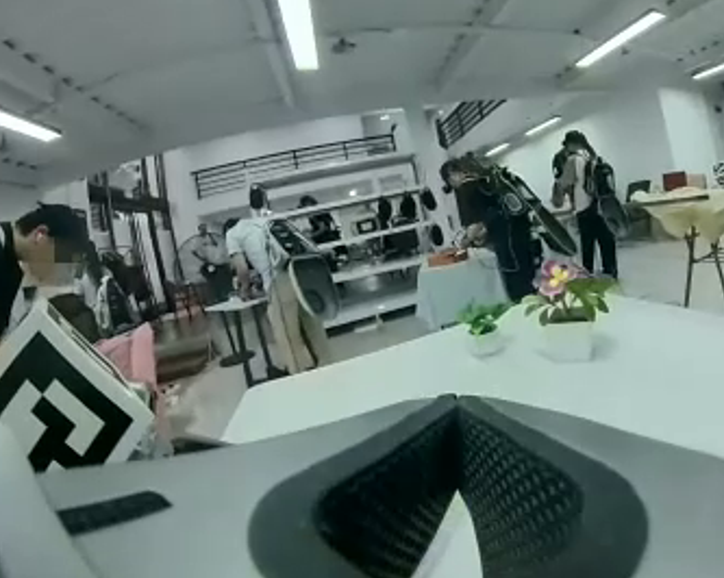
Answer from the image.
Q: I want to know how far the spot at pixel (472,64) is from the camera. Use m.
A: It's 3.30 metres away.
Q: How far does the spot at pixel (716,88) lie from the point of view of this shot? Use m.
A: I'd estimate 2.48 metres.
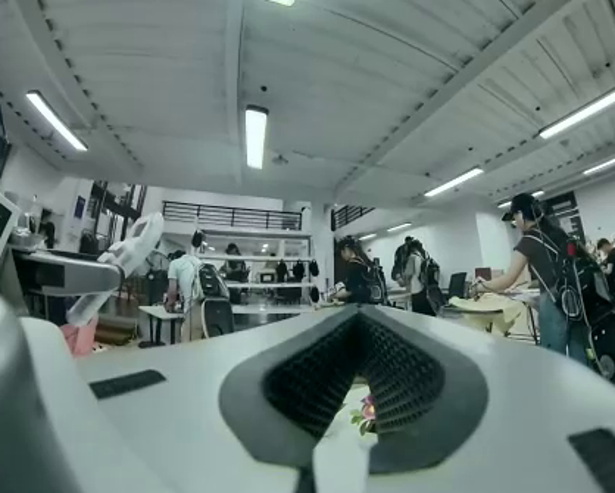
Q: I want to know how far the spot at pixel (253,118) is from the camera. Use m.
A: It's 1.83 metres away.
Q: How far does the spot at pixel (405,58) lie from the point of view of this shot? Use m.
A: I'd estimate 1.33 metres.
